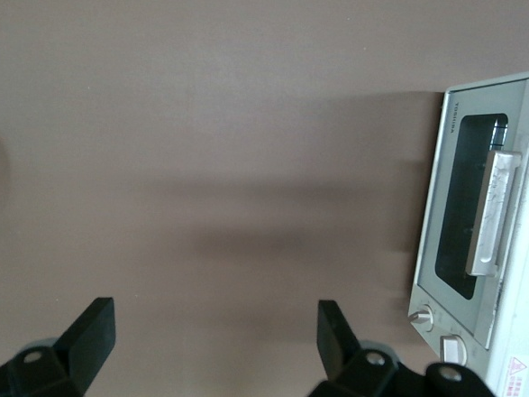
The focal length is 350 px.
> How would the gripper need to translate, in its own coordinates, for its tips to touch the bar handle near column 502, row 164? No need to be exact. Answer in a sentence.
The gripper-frame move from the fingertips to the bar handle is 27 centimeters right, 4 centimeters up and 20 centimeters forward.
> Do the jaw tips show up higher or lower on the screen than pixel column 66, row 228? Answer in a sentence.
The jaw tips are lower in the picture.
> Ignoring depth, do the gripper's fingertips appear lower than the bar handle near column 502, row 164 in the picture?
Yes.
